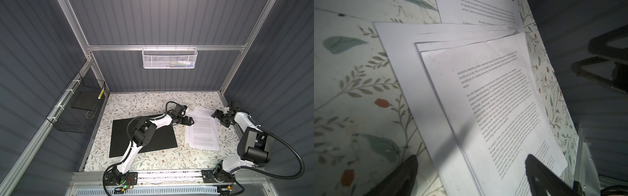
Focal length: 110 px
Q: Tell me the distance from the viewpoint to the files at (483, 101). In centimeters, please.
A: 15.2 cm
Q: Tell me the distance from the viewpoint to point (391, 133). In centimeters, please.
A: 9.1 cm
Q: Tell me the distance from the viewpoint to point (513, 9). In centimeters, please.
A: 24.2 cm
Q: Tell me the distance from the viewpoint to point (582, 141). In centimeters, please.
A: 42.1 cm
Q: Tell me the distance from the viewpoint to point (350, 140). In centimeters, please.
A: 7.7 cm
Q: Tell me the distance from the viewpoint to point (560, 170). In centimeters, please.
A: 26.0 cm
